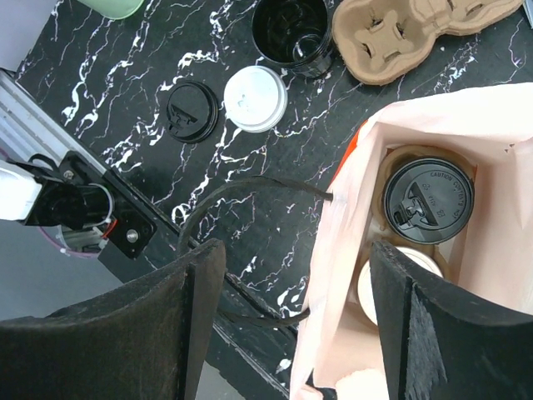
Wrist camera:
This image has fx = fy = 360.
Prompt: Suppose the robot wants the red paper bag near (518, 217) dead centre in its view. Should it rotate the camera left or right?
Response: right

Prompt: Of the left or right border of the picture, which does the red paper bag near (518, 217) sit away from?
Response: left

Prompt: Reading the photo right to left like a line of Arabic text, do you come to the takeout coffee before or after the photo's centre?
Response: before

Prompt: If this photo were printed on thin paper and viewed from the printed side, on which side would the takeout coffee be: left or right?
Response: right

